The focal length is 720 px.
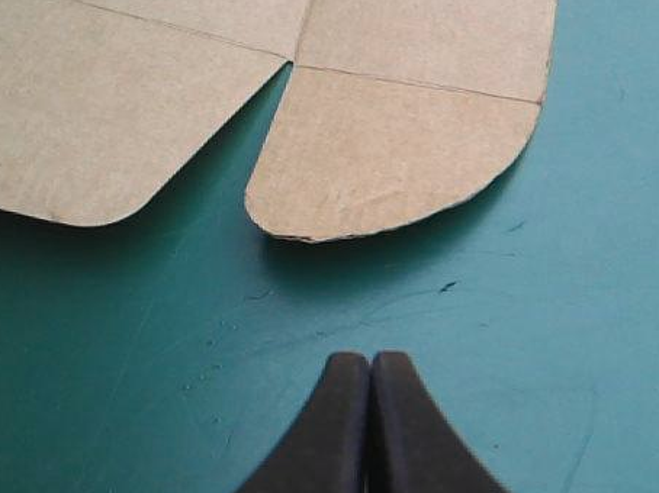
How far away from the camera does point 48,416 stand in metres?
0.23

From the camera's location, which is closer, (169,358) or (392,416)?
(392,416)

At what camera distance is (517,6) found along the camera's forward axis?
0.29m

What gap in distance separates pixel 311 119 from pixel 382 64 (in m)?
0.04

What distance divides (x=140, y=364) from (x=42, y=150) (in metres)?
0.08

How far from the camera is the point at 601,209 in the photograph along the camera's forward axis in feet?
0.81

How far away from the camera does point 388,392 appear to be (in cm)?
10.2

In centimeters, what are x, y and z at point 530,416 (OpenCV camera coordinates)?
(6.1, 5.2, 22.0)

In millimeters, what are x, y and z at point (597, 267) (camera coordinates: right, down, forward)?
(90, 7, 239)

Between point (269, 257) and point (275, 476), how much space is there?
0.17 m

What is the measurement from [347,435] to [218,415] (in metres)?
0.14

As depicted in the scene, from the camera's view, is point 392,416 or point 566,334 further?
point 566,334

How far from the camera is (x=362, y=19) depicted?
0.29m

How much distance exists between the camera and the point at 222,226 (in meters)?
0.25

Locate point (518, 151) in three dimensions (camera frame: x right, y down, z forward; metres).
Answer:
(0.069, -0.035, 0.257)

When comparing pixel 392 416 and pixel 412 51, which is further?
pixel 412 51

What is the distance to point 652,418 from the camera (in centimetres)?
21.8

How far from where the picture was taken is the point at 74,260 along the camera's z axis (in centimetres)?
24.8

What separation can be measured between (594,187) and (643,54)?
0.214ft

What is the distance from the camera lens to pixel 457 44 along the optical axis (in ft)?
0.92
